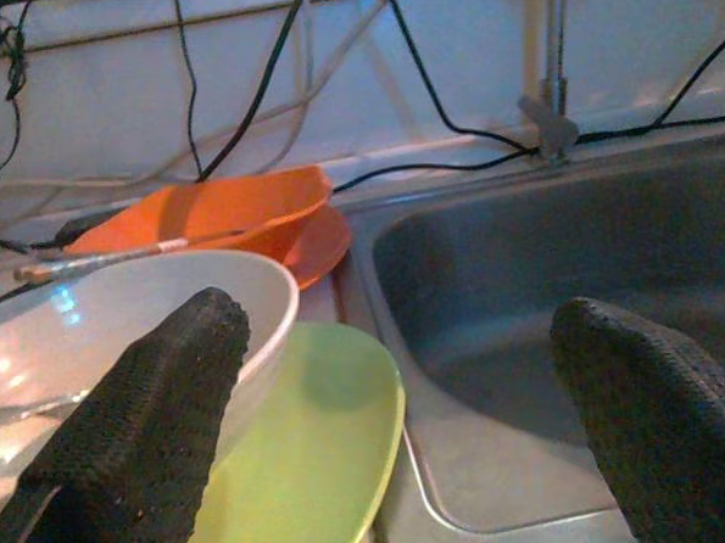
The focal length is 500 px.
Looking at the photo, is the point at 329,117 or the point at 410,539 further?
the point at 329,117

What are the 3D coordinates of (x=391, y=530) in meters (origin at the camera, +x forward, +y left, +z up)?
(0.169, -0.010, -0.090)

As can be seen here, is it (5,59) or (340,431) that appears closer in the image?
(340,431)

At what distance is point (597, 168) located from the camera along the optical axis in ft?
1.669

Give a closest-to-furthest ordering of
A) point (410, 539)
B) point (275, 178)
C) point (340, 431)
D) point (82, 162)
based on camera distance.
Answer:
point (410, 539) < point (340, 431) < point (275, 178) < point (82, 162)

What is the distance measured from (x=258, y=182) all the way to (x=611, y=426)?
1.303 ft

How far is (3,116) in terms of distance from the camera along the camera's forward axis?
1.608 feet

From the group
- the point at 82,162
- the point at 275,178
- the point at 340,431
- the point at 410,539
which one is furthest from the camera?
the point at 82,162

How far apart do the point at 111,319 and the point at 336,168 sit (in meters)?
0.358

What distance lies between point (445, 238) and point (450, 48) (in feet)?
0.645

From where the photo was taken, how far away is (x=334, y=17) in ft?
1.581

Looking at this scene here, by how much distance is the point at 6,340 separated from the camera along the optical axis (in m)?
0.215

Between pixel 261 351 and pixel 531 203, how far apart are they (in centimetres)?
41.3

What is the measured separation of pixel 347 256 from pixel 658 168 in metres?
0.339

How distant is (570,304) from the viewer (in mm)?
95

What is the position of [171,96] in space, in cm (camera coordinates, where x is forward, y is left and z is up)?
(49.5, 19.3, 17.6)

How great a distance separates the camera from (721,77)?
0.572m

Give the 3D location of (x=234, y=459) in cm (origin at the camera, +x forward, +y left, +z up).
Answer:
(20.2, 5.3, -7.8)

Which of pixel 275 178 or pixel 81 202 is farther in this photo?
pixel 81 202

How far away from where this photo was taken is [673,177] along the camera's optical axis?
0.503 metres

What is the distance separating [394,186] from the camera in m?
0.547

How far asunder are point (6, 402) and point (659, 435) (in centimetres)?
23.1

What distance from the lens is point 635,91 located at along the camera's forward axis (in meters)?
0.569
